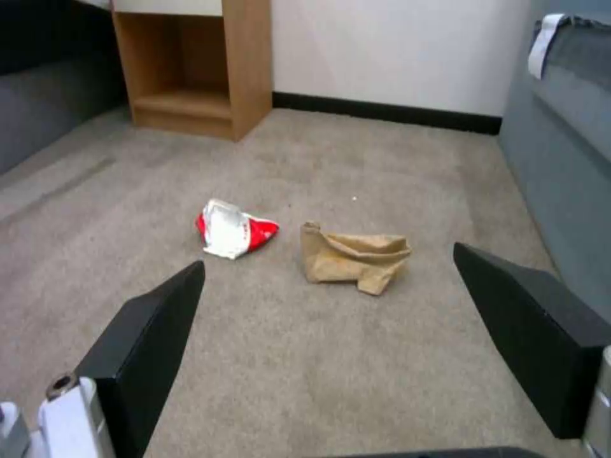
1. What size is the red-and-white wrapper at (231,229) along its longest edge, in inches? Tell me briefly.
The longest side of the red-and-white wrapper at (231,229) is approximately 5.3 in.
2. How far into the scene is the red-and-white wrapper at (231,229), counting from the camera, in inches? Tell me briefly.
The depth of the red-and-white wrapper at (231,229) is 23.3 in.
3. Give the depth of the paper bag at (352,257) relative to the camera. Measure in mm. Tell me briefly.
The distance from the camera to the paper bag at (352,257) is 532 mm.
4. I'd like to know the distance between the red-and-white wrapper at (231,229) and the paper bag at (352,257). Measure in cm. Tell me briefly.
The distance from the red-and-white wrapper at (231,229) to the paper bag at (352,257) is 23.0 cm.
